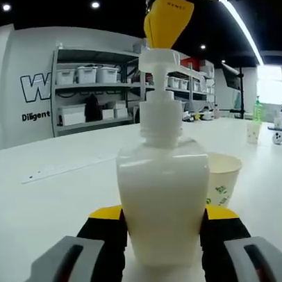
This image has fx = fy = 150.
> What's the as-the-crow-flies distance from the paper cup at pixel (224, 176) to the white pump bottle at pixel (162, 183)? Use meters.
0.099 meters.
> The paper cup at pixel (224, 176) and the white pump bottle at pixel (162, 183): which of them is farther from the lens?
The paper cup.
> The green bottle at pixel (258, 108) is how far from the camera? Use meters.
0.978 meters.
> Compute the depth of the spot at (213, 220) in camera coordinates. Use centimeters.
8.0 centimeters.
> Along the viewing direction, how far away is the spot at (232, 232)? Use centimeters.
6.1 centimeters.
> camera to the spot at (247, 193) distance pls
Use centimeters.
20.9 centimeters.
